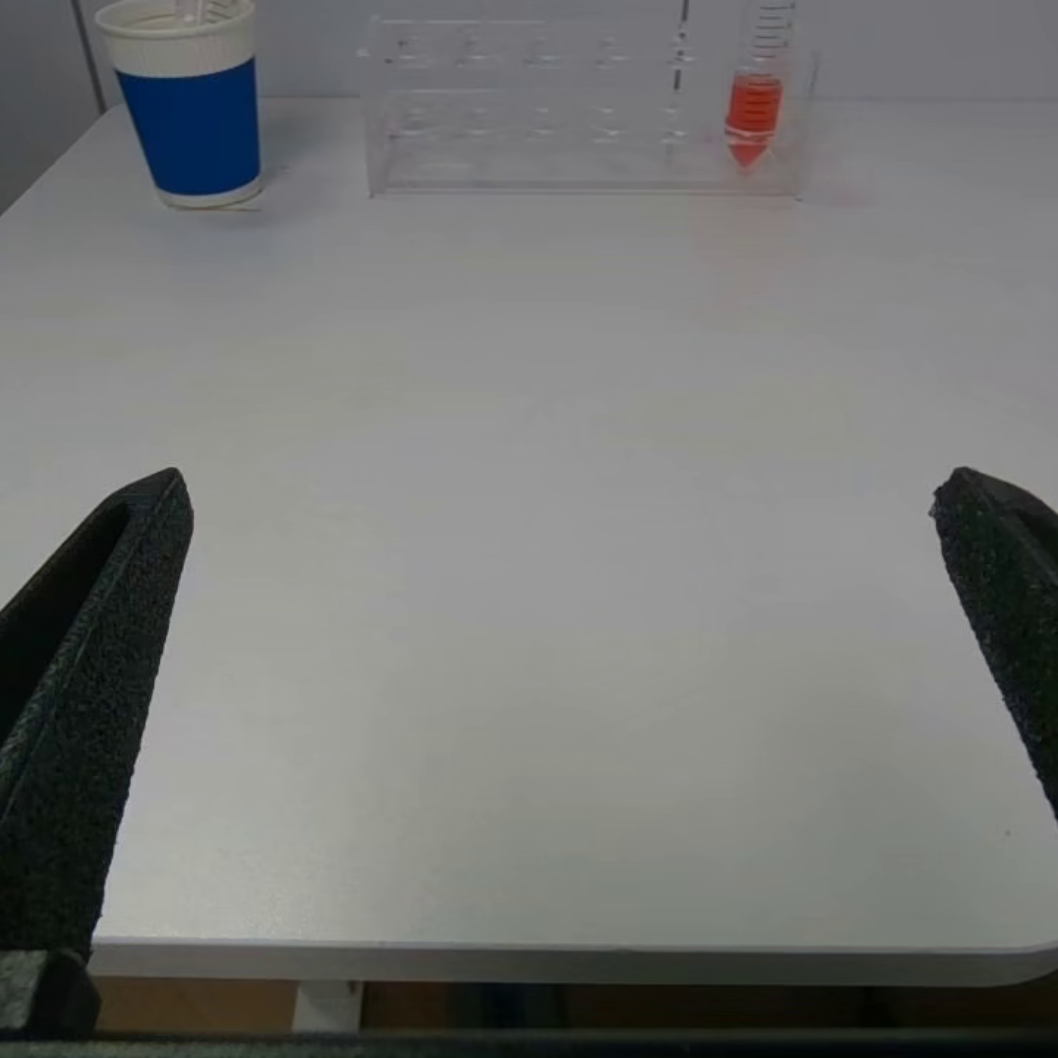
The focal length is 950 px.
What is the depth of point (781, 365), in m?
0.390
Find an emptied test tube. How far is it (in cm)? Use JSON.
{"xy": [766, 60], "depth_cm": 51.4}
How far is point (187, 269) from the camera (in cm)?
46.2
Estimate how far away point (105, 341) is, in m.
0.408
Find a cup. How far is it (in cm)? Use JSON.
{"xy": [184, 60], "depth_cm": 46.0}
